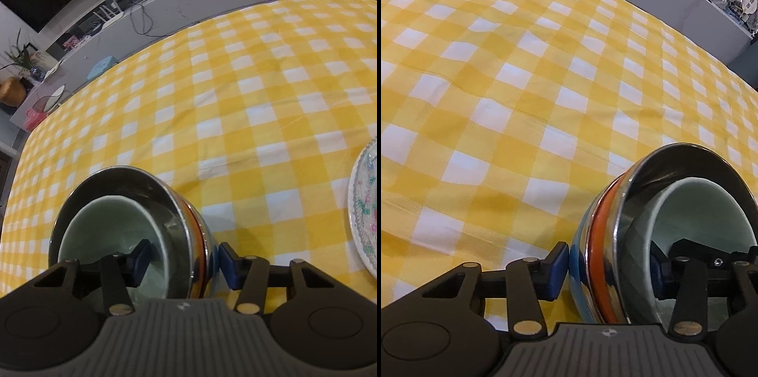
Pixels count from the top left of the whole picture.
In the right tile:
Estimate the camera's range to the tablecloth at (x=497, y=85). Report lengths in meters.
0.233
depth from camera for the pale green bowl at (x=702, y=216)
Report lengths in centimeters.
15.9
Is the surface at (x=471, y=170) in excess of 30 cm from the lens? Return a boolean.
False
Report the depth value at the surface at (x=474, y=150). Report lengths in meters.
0.201
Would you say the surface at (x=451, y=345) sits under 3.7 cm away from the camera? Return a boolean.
False
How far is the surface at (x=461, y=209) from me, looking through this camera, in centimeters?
18.0
